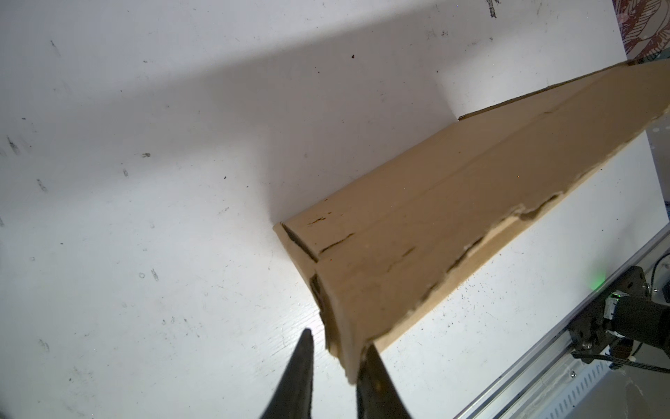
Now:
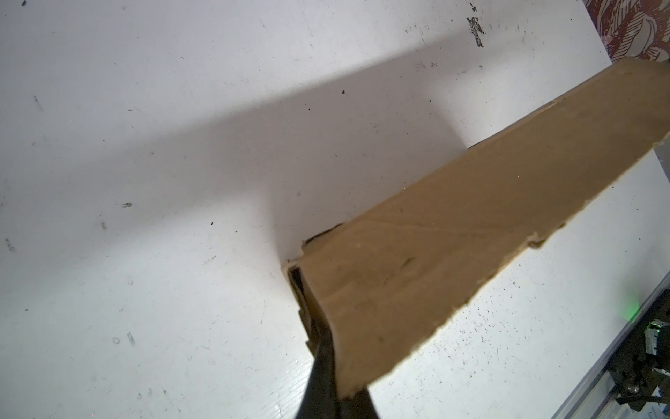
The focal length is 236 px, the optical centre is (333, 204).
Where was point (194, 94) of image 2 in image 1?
[207, 48]
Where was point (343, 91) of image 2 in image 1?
[353, 56]
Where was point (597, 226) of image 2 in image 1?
[580, 204]
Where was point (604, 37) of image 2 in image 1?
[620, 15]
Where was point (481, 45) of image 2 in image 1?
[494, 15]
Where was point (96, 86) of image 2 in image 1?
[111, 33]
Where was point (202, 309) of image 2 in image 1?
[217, 254]
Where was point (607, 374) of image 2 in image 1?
[567, 333]
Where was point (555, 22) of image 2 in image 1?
out of view
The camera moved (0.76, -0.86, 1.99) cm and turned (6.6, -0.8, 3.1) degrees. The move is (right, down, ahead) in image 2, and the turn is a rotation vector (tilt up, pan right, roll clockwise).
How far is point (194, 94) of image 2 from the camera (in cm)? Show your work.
Same point in image 1: (207, 48)
Lens distortion: small, but non-square pixels can throw off triangulation
Estimated depth ≈ 24.3 cm
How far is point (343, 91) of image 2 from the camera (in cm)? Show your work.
Same point in image 1: (353, 56)
Lens distortion: small, but non-square pixels can throw off triangulation
Estimated depth ≈ 28.8 cm
